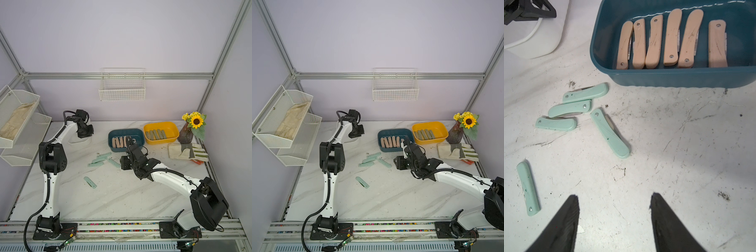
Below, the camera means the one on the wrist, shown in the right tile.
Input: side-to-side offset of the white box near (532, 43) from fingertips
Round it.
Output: Left 17 cm.
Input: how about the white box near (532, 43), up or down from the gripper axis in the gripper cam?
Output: Up.
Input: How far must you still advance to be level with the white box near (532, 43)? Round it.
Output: Around 28 cm.
